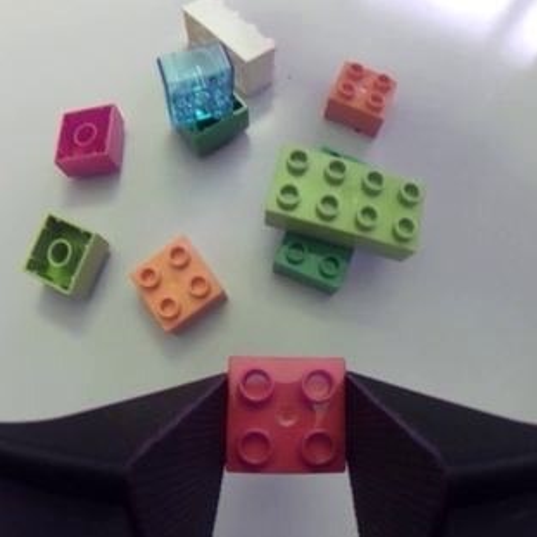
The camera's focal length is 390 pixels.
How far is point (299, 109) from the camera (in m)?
0.205
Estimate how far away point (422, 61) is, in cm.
22.0
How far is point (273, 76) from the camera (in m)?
0.209
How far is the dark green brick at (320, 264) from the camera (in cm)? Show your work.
Actual size: about 3.2 cm
Opposite edges: (276, 250), (346, 273)
Size in pixels = sqrt((346 - 276)^2 + (273 - 250)^2) = 74 px
Distance from the camera = focal length * actual size / size in pixels = 390 * 3.2 / 74 = 16.9 cm
